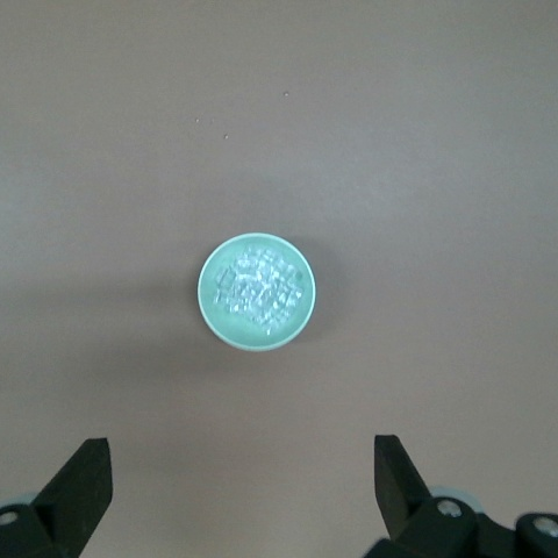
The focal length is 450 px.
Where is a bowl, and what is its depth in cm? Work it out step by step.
Pixel: (257, 292)
Endpoints: (197, 291), (315, 291)
Apparent size = 315 - 197 = 118 px
Actual size: about 13.8 cm
Distance from the camera = focal length * actual size / apparent size = 450 * 13.8 / 118 = 52.6 cm
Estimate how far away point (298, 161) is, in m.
0.547
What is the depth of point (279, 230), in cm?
55.8
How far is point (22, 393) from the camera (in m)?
0.591
